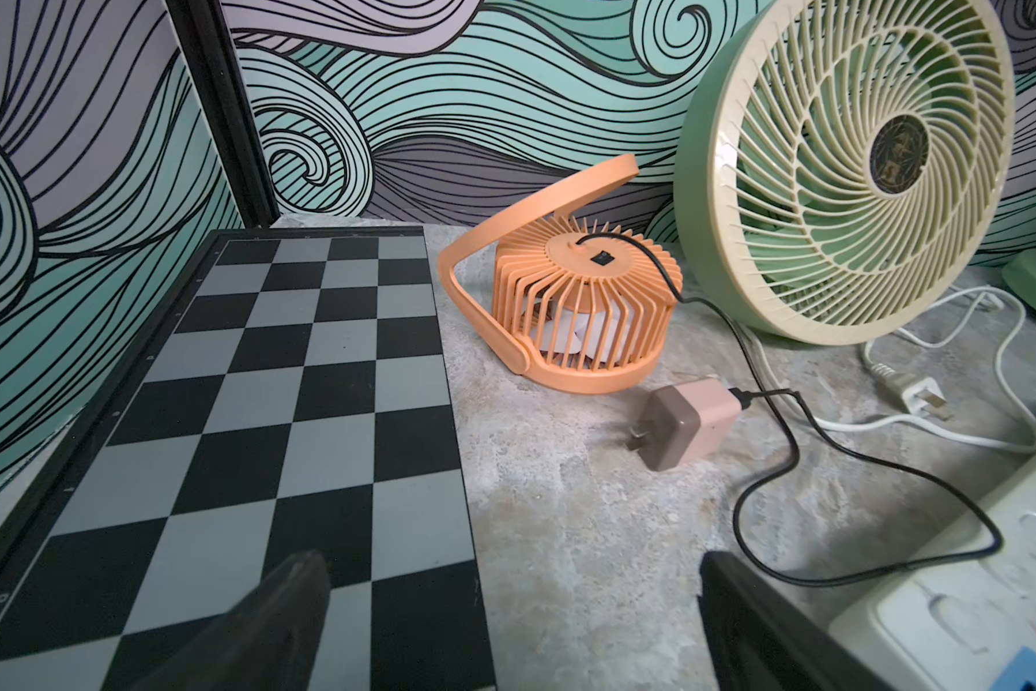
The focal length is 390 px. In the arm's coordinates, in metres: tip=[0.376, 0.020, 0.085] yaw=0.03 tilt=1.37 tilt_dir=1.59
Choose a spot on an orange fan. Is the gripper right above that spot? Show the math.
Orange fan: pixel (573, 326)
Where the gripper would land: (497, 672)
Offset right in the image ≈ 0.038 m
Offset up in the image ≈ 0.141 m
Image right, in the arm's axes = (cos(yaw), sin(yaw)) = (cos(0.03), sin(0.03)) = (1.000, 0.030)
Image up, in the arm's axes = (-sin(yaw), cos(yaw)) = (-0.030, 1.000)
Move = offset right × image right + offset up × image up = 0.038 × (1.000, 0.030) + 0.141 × (-0.030, 1.000) = (0.034, 0.142) m
Target = tip + move = (0.376, 0.020) + (0.034, 0.142) = (0.410, 0.162) m
Length of the move = √(0.034² + 0.142²) = 0.146 m
Lined up (within 0.02 m)? 0.146 ≥ 0.02, so no
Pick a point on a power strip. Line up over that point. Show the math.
Power strip: pixel (969, 624)
Where the gripper would land: (497, 672)
Offset right in the image ≈ 0.173 m
Offset up in the image ≈ 0.010 m
Image right, in the arm's axes = (cos(yaw), sin(yaw)) = (cos(0.03), sin(0.03)) = (1.000, 0.030)
Image up, in the arm's axes = (-sin(yaw), cos(yaw)) = (-0.030, 1.000)
Move = offset right × image right + offset up × image up = 0.173 × (1.000, 0.030) + 0.010 × (-0.030, 1.000) = (0.173, 0.015) m
Target = tip + move = (0.376, 0.020) + (0.173, 0.015) = (0.549, 0.035) m
Length of the move = √(0.173² + 0.015²) = 0.174 m
Already lined up (within 0.02 m)? 0.174 ≥ 0.02, so no
